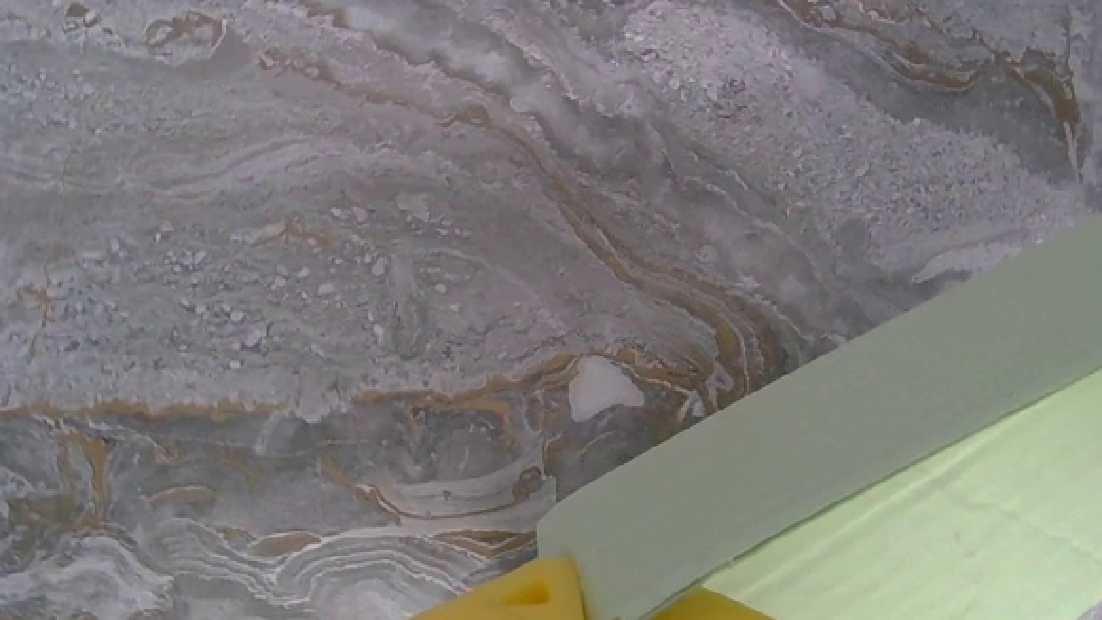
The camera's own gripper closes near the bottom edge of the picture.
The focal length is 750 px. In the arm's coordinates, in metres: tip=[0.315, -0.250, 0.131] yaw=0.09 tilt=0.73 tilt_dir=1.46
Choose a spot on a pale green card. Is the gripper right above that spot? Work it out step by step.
Pale green card: pixel (907, 435)
Where the gripper would land: (511, 559)
Offset right in the image: about 0.033 m
Offset up in the image: about 0.019 m
Image right, in the arm's axes = (cos(yaw), sin(yaw)) = (cos(0.09), sin(0.09)) = (0.996, 0.090)
Image up, in the arm's axes = (-sin(yaw), cos(yaw)) = (-0.090, 0.996)
Move = offset right * image right + offset up * image up = 0.033 * (0.996, 0.090) + 0.019 * (-0.090, 0.996) = (0.031, 0.022) m
Target = tip + move = (0.315, -0.250) + (0.031, 0.022) = (0.346, -0.228) m
Distance to move = sqrt(0.031^2 + 0.022^2) = 0.038 m
Lined up (within 0.02 m)? 0.038 >= 0.02, so no
